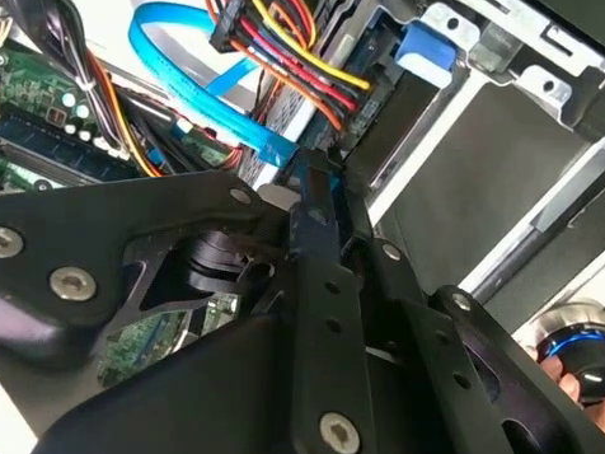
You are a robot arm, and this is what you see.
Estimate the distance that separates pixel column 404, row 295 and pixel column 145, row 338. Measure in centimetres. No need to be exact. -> approx. 34 centimetres
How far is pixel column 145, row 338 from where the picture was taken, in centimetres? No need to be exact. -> approx. 41 centimetres
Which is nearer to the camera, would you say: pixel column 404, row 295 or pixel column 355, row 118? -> pixel column 404, row 295
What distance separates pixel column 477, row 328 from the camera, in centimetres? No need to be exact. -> approx. 11 centimetres
